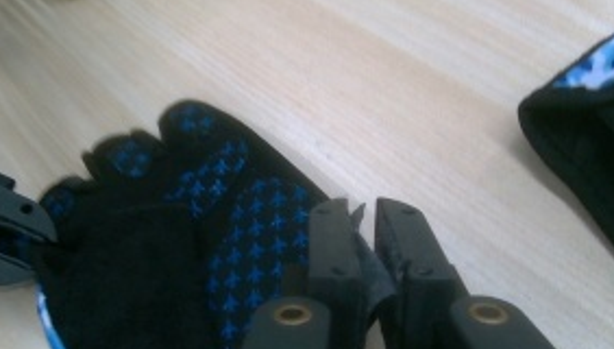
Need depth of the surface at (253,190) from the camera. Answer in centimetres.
12.6 cm.
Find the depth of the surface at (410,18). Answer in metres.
0.178 m.
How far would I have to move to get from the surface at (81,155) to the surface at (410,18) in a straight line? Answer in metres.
0.131 m.
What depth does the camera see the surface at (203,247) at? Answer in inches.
5.1 in.
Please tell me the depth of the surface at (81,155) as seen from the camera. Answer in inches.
6.9 in.
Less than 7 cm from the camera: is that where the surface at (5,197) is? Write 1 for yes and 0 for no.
0
